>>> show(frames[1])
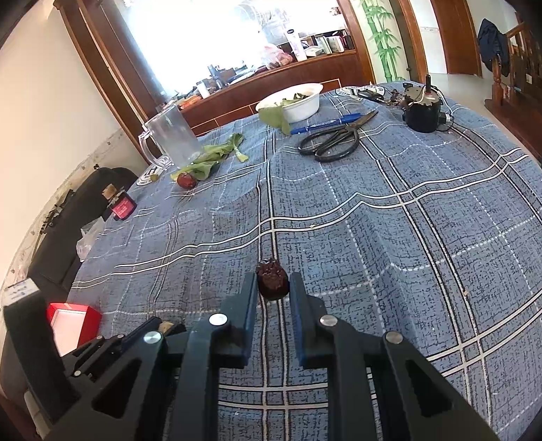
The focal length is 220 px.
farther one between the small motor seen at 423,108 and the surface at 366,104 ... The surface at 366,104.
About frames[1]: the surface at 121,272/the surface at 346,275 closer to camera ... The surface at 346,275.
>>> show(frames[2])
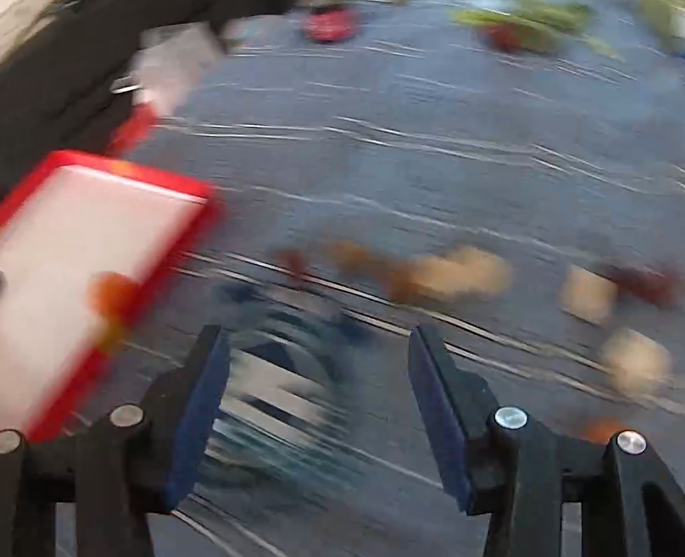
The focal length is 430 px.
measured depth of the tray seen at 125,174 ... 0.360 meters.
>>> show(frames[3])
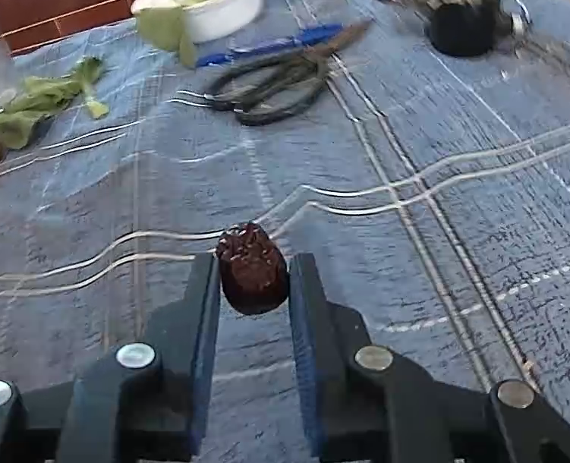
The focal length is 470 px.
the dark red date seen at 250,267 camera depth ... 0.120 meters.
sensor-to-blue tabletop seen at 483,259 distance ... 0.192 meters.
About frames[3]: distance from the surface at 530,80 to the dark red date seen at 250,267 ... 0.258 meters.
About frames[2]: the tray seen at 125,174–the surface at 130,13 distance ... 0.947 meters.
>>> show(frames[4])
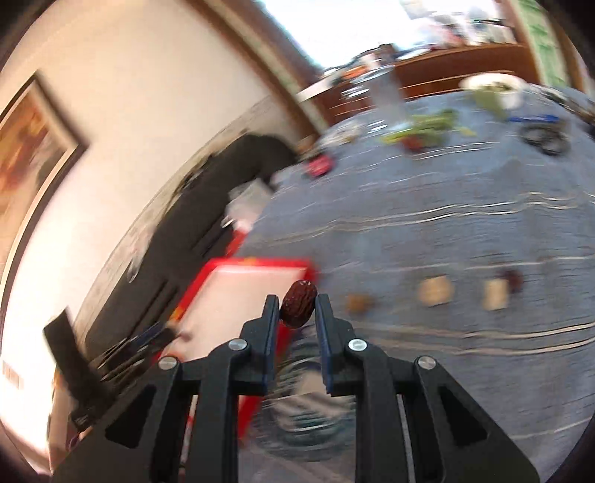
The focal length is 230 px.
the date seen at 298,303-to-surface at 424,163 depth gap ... 0.185 meters.
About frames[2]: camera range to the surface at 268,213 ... 0.314 meters.
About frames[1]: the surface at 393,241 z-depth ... 0.158 meters.
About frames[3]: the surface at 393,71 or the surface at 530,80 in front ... The surface at 530,80.
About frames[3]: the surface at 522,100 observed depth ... 0.263 meters.
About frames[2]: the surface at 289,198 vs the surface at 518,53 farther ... The surface at 518,53.
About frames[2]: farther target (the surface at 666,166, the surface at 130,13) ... The surface at 130,13.
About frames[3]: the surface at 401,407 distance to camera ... 0.070 meters.
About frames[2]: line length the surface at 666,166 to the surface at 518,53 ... 0.202 meters.
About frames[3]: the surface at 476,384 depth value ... 0.154 meters.
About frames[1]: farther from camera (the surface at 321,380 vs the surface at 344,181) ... The surface at 344,181.
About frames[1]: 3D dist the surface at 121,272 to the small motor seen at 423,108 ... 0.517 meters.
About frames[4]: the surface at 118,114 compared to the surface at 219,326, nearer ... The surface at 219,326.
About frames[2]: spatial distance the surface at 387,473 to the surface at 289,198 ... 0.210 meters.
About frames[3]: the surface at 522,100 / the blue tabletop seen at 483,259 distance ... 0.134 meters.
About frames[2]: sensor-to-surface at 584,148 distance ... 0.278 meters.
